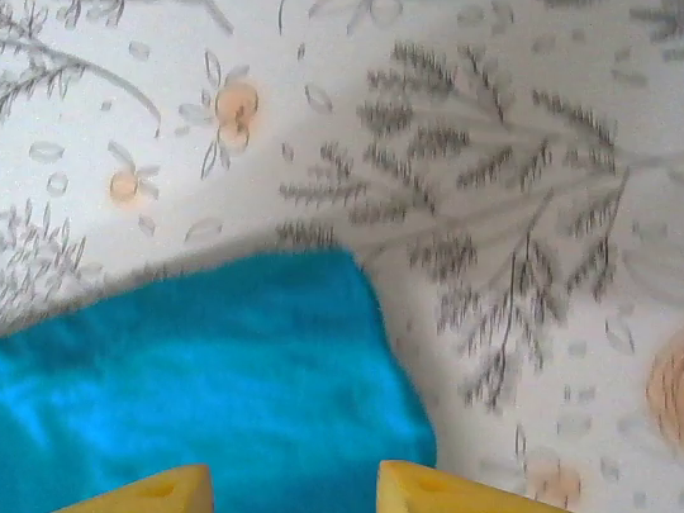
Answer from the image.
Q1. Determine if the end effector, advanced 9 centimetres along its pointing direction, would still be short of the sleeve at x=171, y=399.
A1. No.

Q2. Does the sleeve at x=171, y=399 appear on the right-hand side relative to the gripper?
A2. No.

